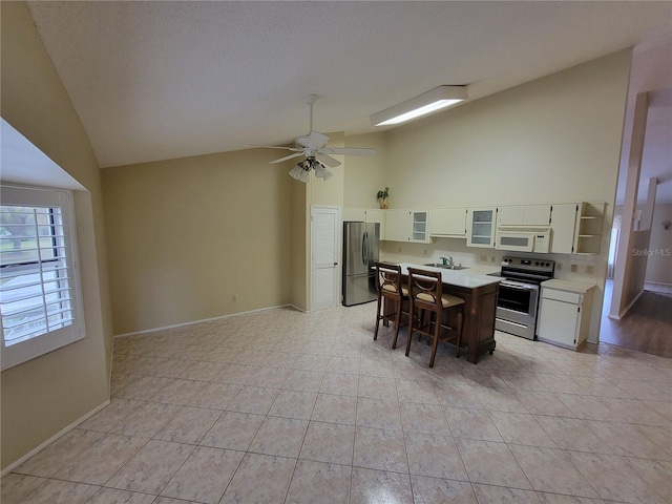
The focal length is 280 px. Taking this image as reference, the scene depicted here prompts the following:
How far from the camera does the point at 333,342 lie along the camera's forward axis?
12.3 ft

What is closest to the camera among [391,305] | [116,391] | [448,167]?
[116,391]

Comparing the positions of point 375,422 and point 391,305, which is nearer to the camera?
point 375,422

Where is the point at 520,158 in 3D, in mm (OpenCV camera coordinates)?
(2783, -1419, 4191)

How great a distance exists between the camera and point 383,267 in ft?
11.9

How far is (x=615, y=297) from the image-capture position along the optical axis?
194 inches

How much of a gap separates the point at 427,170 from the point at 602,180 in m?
2.53

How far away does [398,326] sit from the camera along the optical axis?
11.6 feet

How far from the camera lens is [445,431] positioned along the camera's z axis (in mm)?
2174

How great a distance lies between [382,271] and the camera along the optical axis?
3666mm

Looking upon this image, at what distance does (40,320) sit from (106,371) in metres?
0.76

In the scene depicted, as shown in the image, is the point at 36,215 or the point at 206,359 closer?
the point at 36,215

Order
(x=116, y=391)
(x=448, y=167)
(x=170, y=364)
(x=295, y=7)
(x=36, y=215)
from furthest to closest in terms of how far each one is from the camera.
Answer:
1. (x=448, y=167)
2. (x=170, y=364)
3. (x=116, y=391)
4. (x=36, y=215)
5. (x=295, y=7)

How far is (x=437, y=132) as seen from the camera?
5.18 metres

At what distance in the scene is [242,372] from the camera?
301cm

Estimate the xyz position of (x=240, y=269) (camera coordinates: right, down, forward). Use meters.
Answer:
(-1.61, 0.29, 4.70)

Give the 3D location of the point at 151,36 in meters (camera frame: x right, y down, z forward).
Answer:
(-0.85, -1.00, 1.28)

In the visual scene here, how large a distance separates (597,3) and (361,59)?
1.81m

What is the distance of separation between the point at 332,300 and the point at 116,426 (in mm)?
3509

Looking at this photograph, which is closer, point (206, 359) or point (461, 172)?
point (206, 359)

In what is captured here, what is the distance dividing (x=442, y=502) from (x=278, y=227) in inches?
167

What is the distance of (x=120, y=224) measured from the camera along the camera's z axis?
145 inches

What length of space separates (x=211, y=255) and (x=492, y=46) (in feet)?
14.0
